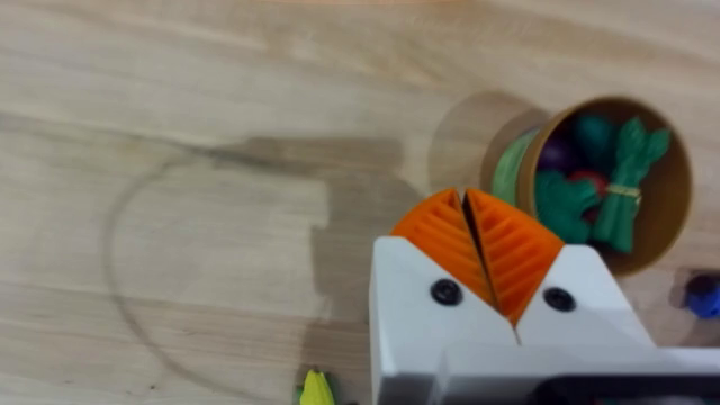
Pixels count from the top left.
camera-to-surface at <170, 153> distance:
309 mm
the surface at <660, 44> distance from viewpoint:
378 mm
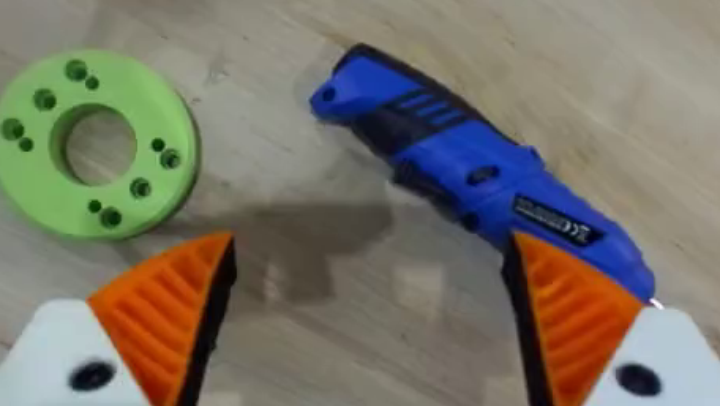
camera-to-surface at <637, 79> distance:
342 mm
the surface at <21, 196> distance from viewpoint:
265 mm
